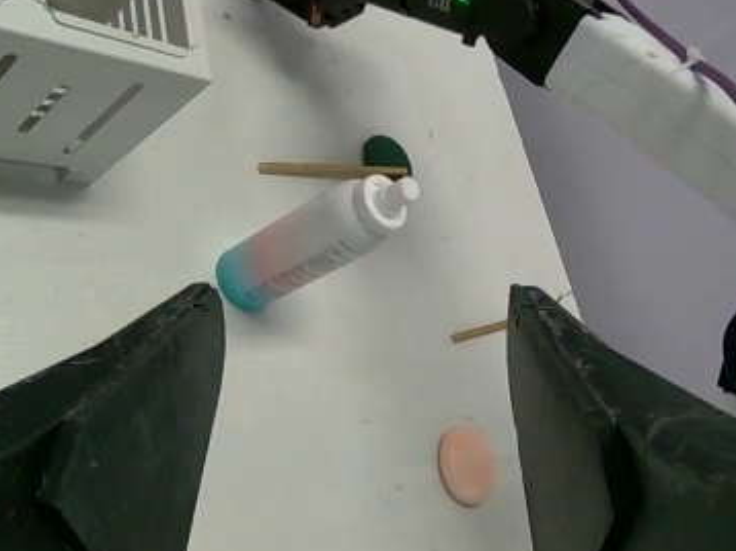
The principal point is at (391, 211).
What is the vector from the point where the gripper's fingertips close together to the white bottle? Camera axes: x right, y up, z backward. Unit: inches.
-0.9, 0.4, -12.1

